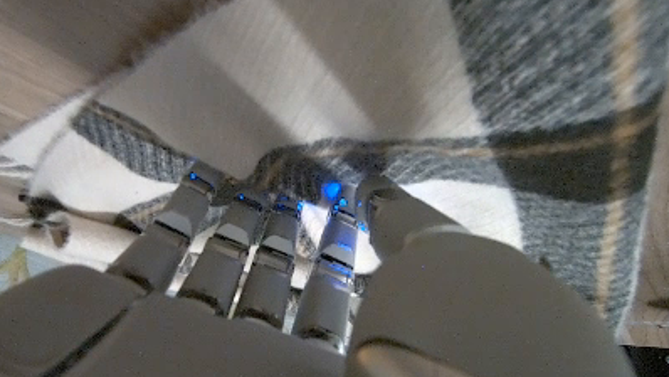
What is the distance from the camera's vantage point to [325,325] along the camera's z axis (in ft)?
0.338

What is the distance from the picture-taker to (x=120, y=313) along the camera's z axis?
60 mm

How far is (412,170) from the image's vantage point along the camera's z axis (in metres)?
0.125

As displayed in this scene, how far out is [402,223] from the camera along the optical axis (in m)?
0.087

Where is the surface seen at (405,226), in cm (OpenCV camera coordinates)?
(1.6, 0.8, 8.6)

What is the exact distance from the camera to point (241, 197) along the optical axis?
0.129 m

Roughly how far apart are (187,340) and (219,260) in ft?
0.150

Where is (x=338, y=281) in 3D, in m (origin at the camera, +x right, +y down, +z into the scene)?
(0.001, 0.027, 0.115)

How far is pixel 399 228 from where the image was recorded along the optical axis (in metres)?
0.087

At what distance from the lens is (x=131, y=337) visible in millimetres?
56

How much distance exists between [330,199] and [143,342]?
86 millimetres

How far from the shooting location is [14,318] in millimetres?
51

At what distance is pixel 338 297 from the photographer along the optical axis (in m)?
0.112

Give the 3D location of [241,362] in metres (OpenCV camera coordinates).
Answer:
(-0.016, 0.027, 0.059)
